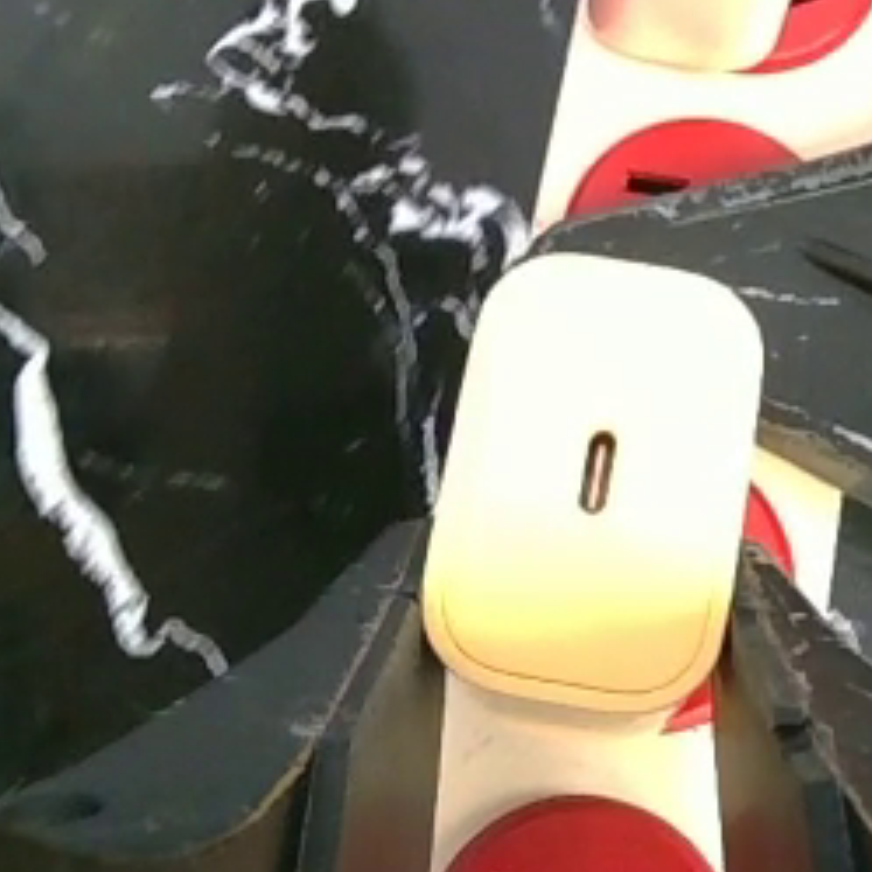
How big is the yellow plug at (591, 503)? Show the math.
Actual size: about 4.2 cm
Opposite edges: (556, 706), (634, 265)
Size in pixels = sqrt((634 - 556)^2 + (706 - 265)^2) = 448 px
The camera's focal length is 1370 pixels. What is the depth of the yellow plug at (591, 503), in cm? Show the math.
Distance = focal length * actual size / size in pixels = 1370 * 4.2 / 448 = 12.8 cm
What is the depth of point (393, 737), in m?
0.089
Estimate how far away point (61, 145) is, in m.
0.218
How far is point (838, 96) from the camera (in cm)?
18.4
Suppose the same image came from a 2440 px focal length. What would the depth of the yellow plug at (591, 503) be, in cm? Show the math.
Distance = focal length * actual size / size in pixels = 2440 * 4.2 / 448 = 22.9 cm
